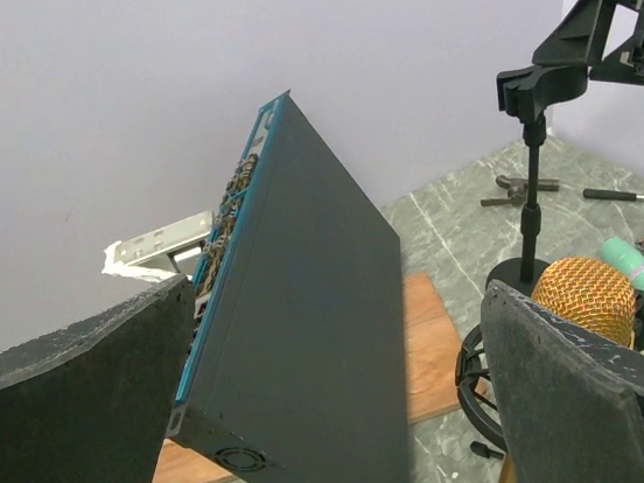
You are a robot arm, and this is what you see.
Question: If a right-to-left scan line sweeps across the photo, does it pass the gripper after or before the gold microphone?
a: before
b: after
Answer: b

Question: Would pushing the gold microphone toward the gripper mean moving it leftward in the camera's view?
a: yes
b: no
Answer: a

